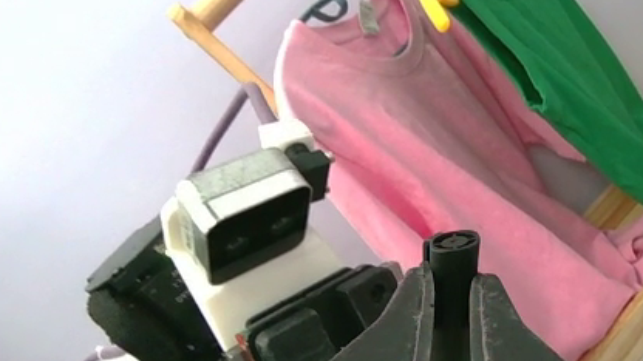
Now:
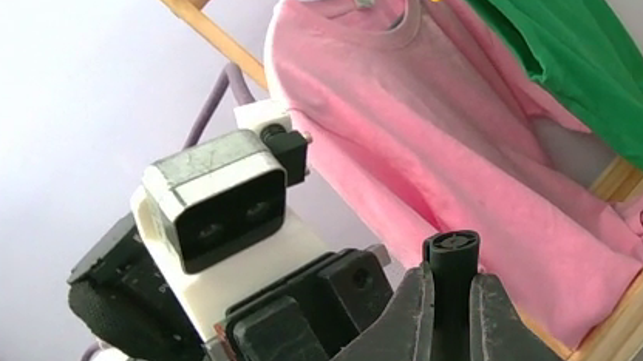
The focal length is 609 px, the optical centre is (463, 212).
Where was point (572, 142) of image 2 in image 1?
[567, 170]
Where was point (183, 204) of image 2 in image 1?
[215, 217]
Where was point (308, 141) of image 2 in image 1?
[331, 160]
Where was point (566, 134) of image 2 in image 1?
[561, 163]
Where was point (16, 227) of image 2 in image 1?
[15, 239]
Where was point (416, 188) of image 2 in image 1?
[417, 211]
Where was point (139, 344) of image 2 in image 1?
[155, 353]
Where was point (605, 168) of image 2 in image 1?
[597, 197]
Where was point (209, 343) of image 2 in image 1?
[230, 352]
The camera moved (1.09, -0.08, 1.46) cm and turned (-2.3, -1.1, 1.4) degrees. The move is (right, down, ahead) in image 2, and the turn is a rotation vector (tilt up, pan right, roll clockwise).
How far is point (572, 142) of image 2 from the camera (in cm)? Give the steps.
Same point in image 1: (567, 170)
Lens distortion: small
With the camera's turn undone = (567, 170) rotated by (2.3, 1.1, -1.4) degrees = (578, 142)
Parallax in x = 578 − 572 = 6 px, too small to triangulate
Depth by eye ≈ 82.8 cm
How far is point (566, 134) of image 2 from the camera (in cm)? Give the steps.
Same point in image 1: (561, 163)
Lens distortion: small
With the camera's turn undone = (561, 163) rotated by (2.3, 1.1, -1.4) degrees = (572, 136)
Parallax in x = 572 − 566 = 6 px, too small to triangulate
Depth by eye ≈ 82.3 cm
